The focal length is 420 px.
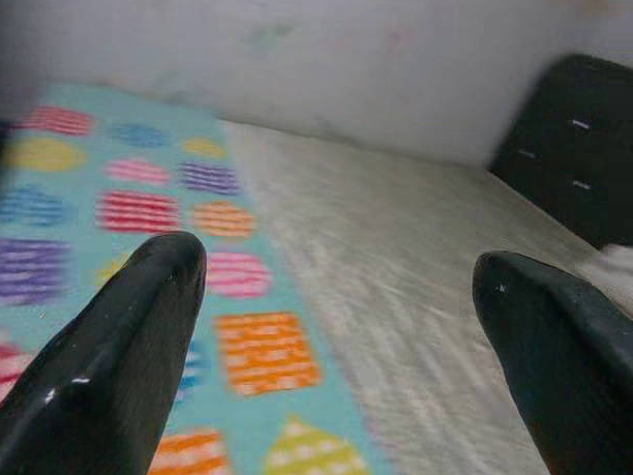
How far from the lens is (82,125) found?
37.33 inches

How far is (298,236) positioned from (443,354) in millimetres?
363

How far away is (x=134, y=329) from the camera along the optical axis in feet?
0.21

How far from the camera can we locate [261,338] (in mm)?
612

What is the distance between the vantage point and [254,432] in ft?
1.61

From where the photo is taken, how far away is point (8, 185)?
705mm

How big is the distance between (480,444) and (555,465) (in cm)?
60.6

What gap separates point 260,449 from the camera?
1.561 ft

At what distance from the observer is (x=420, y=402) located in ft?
2.04

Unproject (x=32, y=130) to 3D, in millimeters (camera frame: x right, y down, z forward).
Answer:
(-584, -220, 862)

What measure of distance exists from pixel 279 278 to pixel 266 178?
1.288ft

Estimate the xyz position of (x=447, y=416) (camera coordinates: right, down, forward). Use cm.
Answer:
(19.0, 26.0, 61.2)

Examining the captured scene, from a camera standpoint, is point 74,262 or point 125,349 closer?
point 125,349

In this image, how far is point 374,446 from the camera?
530 millimetres

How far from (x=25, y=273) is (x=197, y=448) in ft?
1.11

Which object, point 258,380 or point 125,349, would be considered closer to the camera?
point 125,349

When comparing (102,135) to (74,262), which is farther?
(102,135)
